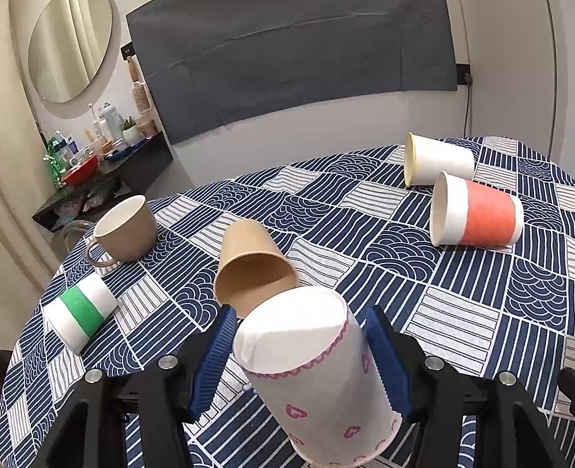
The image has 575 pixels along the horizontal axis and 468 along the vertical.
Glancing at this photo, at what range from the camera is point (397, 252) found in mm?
254

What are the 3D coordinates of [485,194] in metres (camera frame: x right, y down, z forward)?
(0.182, -0.039, 0.197)

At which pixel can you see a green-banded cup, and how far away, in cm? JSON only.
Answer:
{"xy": [79, 313], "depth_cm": 22.5}

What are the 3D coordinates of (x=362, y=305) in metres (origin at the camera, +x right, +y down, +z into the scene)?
(0.063, 0.060, 0.217)

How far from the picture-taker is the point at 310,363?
0.09 m

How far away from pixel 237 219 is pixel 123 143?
33.68 inches

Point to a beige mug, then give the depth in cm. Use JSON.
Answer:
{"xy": [124, 230], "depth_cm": 31.9}

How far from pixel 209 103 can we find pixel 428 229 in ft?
2.90

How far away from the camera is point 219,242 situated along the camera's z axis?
342 millimetres

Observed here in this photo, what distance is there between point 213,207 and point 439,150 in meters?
0.34

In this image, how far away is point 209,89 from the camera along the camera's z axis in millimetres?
839

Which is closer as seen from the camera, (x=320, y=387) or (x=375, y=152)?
(x=320, y=387)

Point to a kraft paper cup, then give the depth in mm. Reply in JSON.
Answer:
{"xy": [253, 264], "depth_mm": 273}

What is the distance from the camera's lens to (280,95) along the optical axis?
0.85 m

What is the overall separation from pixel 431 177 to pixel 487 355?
230mm

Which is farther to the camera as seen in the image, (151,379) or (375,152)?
(375,152)

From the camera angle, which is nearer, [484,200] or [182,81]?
[484,200]

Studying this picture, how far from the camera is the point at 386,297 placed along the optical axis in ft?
0.70

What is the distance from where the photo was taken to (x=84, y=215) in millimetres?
816

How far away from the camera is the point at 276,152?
38.88 inches
